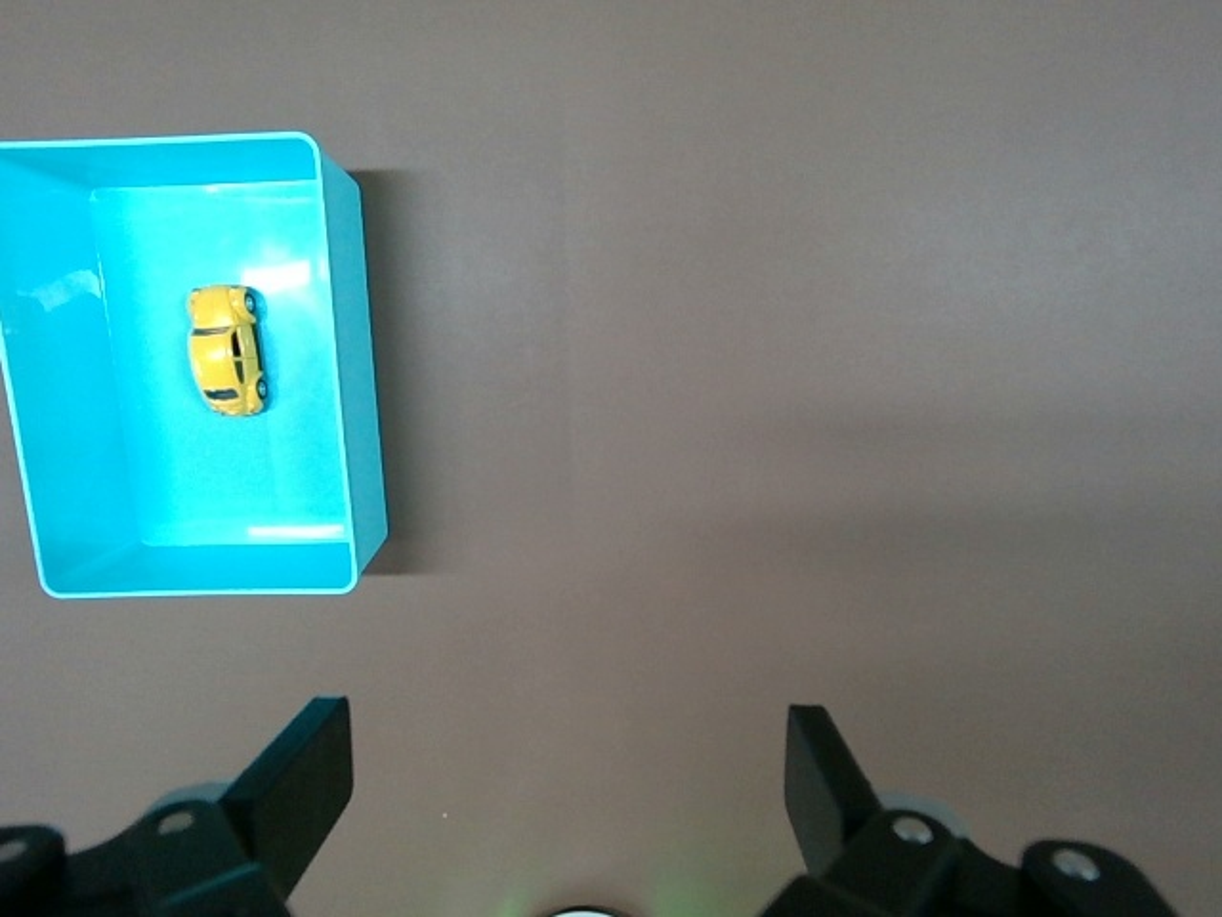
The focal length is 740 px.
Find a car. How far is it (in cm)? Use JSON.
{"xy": [226, 350], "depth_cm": 56.9}
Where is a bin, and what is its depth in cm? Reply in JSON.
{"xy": [369, 381], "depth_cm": 59.5}
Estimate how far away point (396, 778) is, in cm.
67.7
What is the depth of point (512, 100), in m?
0.571
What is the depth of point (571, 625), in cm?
64.8
